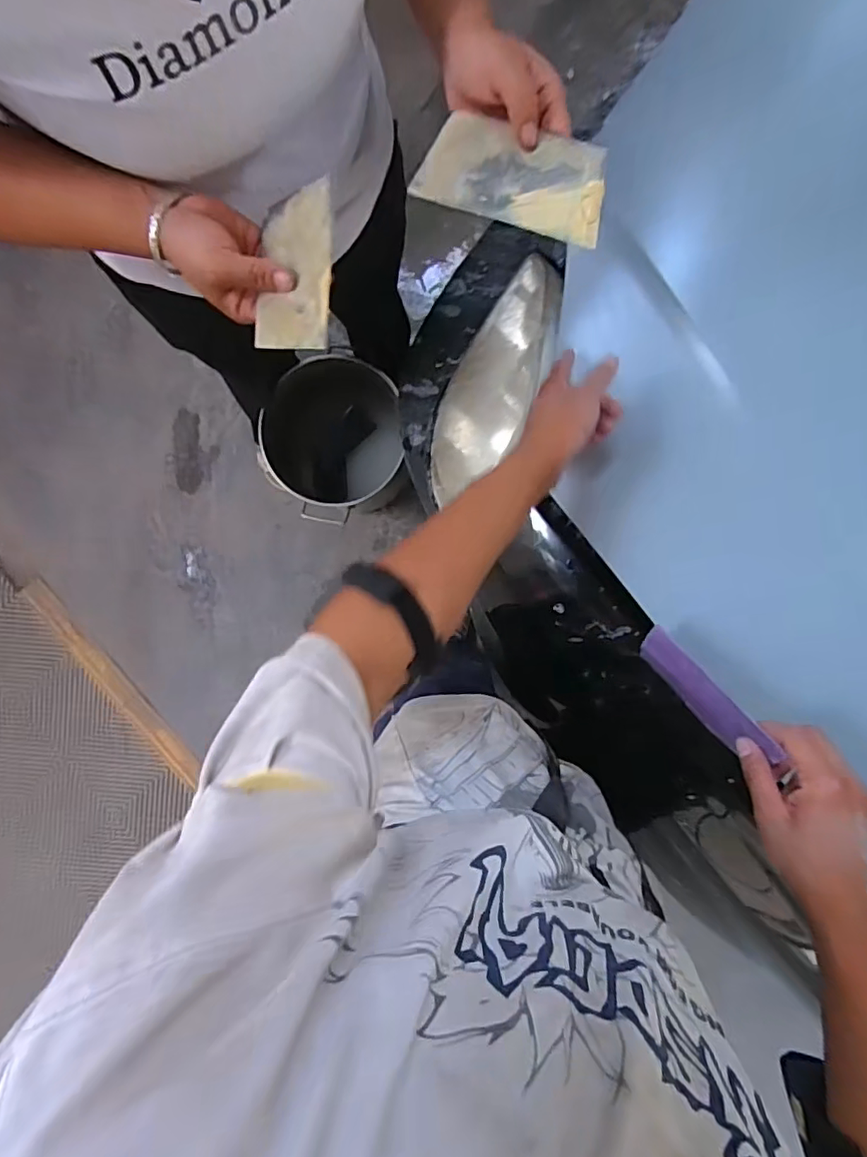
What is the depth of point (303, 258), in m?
0.408
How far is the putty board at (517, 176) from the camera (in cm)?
38.9
